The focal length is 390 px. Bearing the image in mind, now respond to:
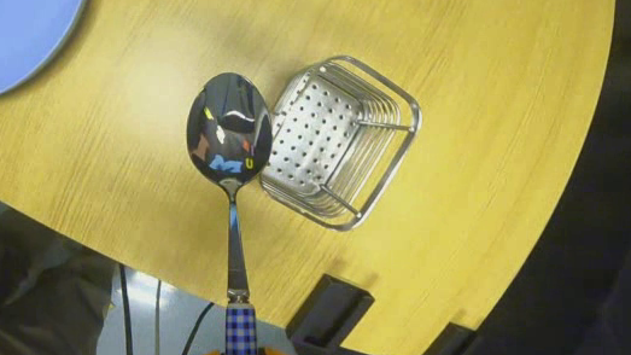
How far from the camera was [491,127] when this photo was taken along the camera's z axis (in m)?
0.380

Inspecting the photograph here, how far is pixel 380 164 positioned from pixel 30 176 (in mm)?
311

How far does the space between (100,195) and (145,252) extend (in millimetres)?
70

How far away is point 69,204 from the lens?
0.289 m

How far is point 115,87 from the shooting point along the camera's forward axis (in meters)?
0.285

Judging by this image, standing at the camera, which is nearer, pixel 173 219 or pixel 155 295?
pixel 173 219

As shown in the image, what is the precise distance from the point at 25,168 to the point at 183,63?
172 mm

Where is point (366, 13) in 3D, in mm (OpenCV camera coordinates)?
(51, -167, 327)

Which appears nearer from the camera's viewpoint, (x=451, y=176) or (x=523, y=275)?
(x=451, y=176)

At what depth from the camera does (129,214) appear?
0.306m

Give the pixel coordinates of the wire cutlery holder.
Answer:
(342,141)

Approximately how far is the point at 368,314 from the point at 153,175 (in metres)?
0.263

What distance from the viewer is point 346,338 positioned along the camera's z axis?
385 mm

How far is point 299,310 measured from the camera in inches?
14.31

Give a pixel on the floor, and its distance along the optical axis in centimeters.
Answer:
[152, 327], 101.6 centimeters

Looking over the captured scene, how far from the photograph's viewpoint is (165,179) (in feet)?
1.020

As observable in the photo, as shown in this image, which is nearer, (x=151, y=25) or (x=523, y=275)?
(x=151, y=25)

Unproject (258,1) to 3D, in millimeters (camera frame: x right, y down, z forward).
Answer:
(-42, -171, 302)

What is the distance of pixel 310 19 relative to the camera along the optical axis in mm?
316
